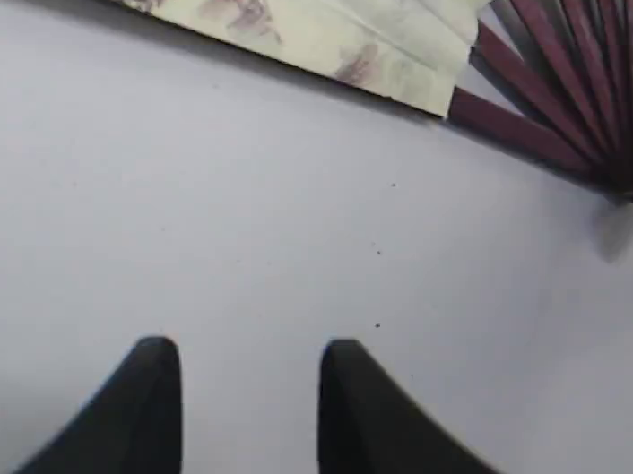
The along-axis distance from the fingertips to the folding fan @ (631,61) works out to 17.4 centimetres.
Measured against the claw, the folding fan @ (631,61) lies right.
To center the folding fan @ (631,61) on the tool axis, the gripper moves 13.4 centimetres to the right and 2.0 centimetres up.
